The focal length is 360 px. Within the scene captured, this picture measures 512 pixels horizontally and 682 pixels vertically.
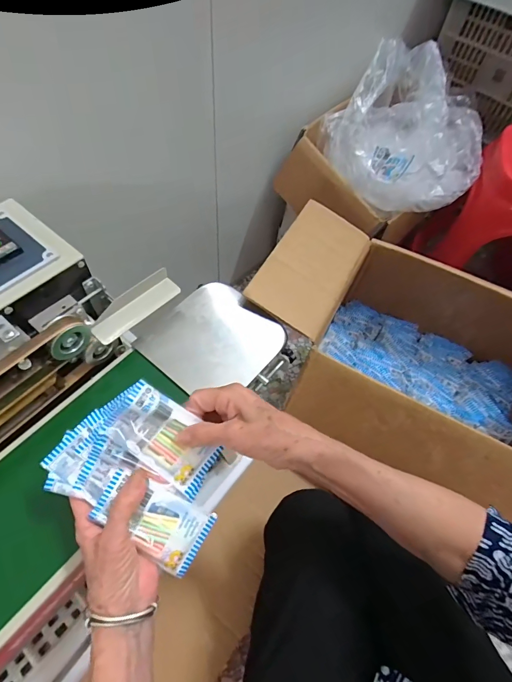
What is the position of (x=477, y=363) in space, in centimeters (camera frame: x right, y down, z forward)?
(44.2, 4.6, 72.0)

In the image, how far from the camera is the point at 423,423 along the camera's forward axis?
18.90 inches

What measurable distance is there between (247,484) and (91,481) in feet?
0.87

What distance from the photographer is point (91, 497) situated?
0.34 metres

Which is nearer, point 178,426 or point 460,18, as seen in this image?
point 178,426

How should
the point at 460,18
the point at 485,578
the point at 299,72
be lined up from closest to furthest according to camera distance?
the point at 485,578, the point at 460,18, the point at 299,72

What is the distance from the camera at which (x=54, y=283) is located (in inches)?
15.75

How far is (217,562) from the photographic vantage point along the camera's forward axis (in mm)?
507

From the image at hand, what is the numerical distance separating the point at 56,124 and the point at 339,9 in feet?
3.74

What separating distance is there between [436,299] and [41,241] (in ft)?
2.12

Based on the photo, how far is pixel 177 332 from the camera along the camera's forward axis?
489 mm

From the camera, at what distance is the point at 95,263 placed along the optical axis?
0.74 m

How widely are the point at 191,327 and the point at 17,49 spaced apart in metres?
0.59

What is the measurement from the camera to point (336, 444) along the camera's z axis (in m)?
0.32

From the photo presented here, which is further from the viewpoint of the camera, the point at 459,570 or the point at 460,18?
the point at 460,18

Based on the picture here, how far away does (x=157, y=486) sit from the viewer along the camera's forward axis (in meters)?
0.34

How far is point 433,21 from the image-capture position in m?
0.91

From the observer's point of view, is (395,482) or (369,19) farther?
(369,19)

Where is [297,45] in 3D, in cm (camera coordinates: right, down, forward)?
(16.5, -119.1, 144.8)

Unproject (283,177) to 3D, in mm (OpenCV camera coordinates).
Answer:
(65, -386, 847)

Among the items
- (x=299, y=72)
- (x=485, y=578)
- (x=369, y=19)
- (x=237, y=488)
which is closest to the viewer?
(x=485, y=578)

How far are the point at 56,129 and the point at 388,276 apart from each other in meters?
0.68

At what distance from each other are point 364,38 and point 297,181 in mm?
789
